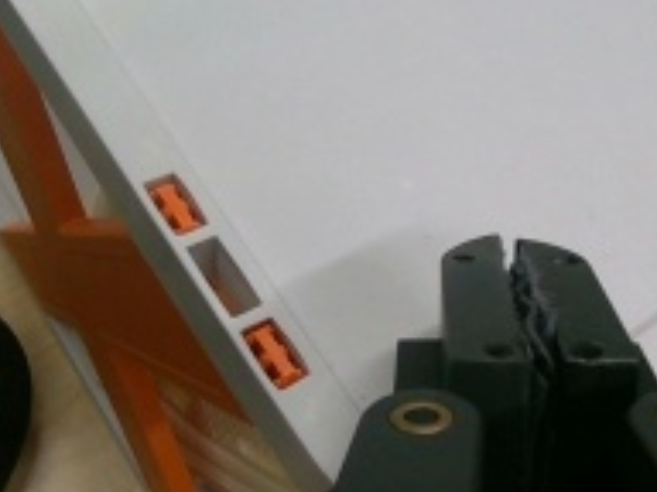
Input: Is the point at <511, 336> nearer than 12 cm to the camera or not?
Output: Yes
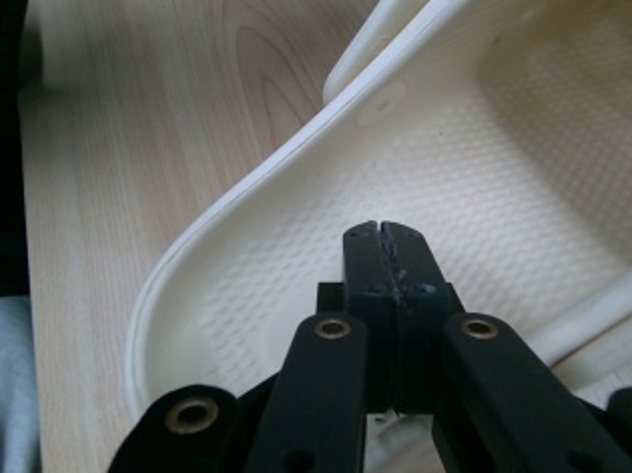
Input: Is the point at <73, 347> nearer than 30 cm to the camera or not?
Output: Yes
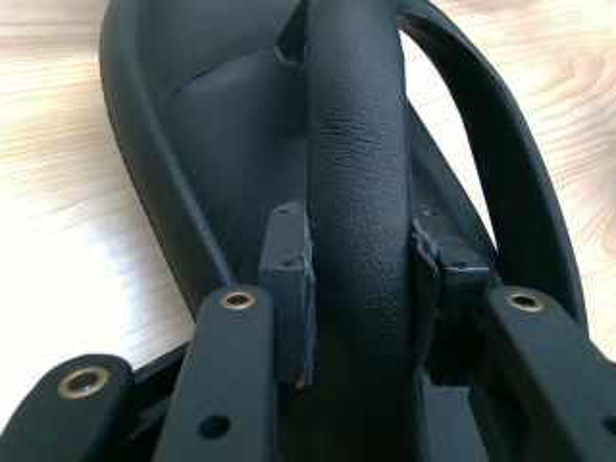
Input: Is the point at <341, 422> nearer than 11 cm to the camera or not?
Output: Yes
